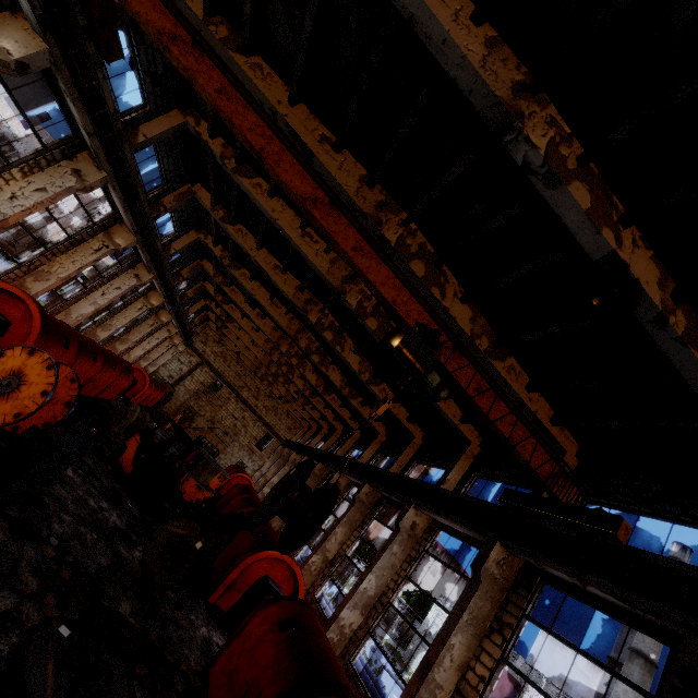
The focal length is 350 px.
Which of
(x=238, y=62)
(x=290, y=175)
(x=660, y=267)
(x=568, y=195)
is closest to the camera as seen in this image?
(x=568, y=195)

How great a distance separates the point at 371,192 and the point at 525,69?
461cm

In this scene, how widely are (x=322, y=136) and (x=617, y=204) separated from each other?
739cm

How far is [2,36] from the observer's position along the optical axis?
7.46 m

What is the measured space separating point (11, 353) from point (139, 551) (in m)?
5.87

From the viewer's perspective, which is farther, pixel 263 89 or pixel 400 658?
pixel 400 658

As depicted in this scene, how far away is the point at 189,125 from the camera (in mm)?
13305

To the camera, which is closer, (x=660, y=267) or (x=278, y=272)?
(x=660, y=267)

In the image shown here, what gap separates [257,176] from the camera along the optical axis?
13664 mm

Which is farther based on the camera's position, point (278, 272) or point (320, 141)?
point (278, 272)

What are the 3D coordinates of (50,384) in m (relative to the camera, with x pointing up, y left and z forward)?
(-0.82, 6.94, 8.12)

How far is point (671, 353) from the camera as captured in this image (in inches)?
260

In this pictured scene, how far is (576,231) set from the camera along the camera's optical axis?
629 centimetres

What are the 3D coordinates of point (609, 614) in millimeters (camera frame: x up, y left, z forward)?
(-5549, -5436, 7293)

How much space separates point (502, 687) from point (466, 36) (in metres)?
32.2

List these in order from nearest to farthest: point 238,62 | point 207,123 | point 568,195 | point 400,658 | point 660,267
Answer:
point 568,195
point 660,267
point 238,62
point 207,123
point 400,658

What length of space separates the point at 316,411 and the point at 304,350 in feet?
48.1

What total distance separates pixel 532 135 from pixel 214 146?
11.8 metres

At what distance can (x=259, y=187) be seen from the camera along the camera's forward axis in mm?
13602

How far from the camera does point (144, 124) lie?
41.1 ft

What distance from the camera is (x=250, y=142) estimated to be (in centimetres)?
770

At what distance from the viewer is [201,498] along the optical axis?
57.2 feet

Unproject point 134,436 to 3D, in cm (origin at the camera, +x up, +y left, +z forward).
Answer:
(-340, 831, 1353)
